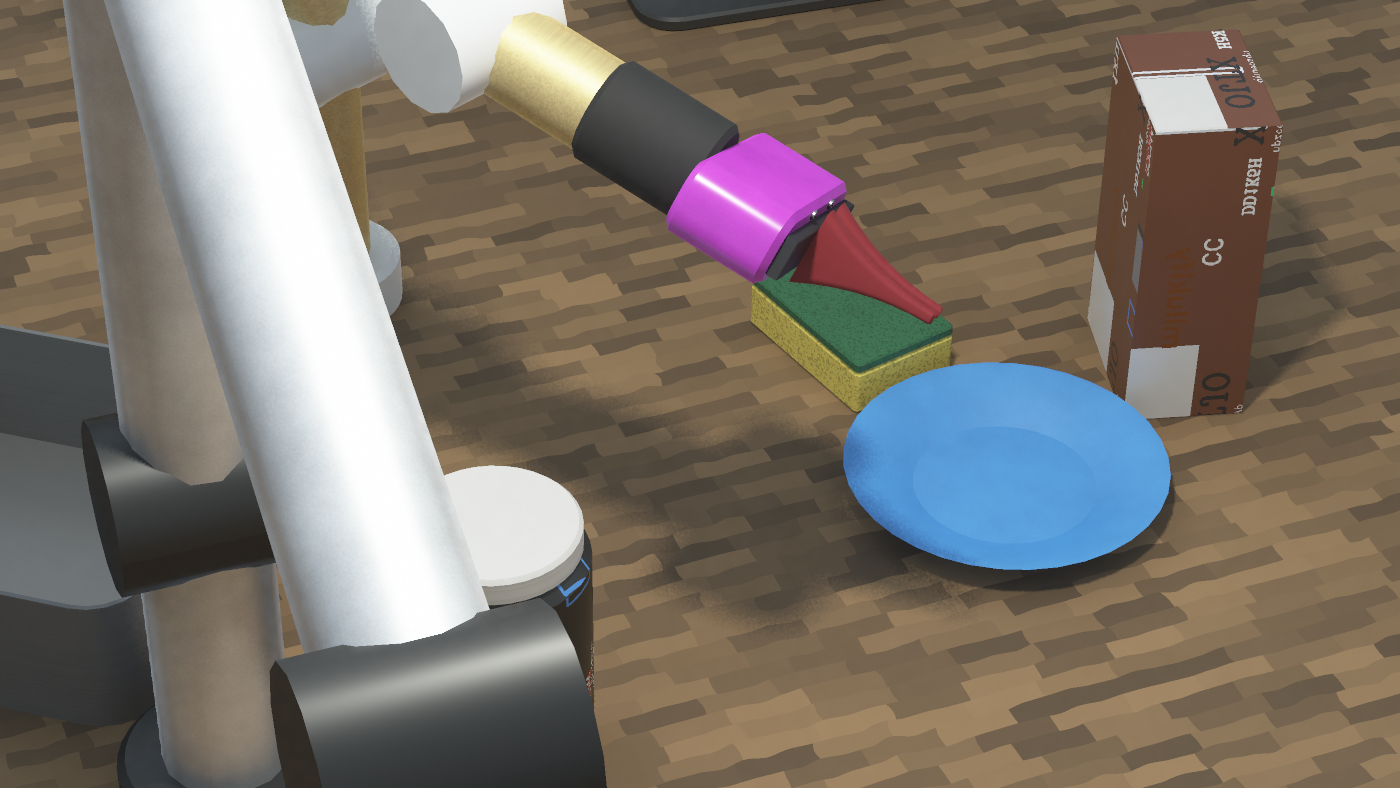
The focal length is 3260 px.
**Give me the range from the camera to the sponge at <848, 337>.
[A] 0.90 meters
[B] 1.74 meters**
B

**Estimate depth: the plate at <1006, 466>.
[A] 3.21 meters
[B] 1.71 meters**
B

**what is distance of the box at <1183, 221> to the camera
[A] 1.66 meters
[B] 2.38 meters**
A

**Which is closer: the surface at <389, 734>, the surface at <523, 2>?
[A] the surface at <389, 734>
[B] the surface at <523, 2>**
A

